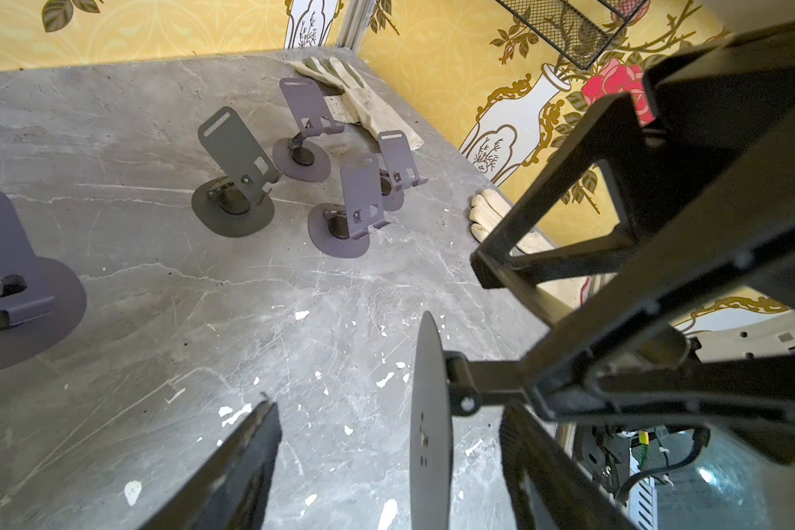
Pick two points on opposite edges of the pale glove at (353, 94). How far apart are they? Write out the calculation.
Real size ≈ 26.4 cm
Endpoints: (311, 57), (416, 148)
Apparent size = sqrt((416 - 311)^2 + (148 - 57)^2) = 139 px
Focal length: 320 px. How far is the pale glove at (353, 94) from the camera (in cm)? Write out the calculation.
Depth = focal length * real size / apparent size = 320 * 26.4 / 139 = 60.8 cm
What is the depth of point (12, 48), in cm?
35.7
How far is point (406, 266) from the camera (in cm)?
43.4
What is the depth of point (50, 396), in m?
0.223
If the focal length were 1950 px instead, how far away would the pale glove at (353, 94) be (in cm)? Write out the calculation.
Depth = focal length * real size / apparent size = 1950 * 26.4 / 139 = 370.4 cm
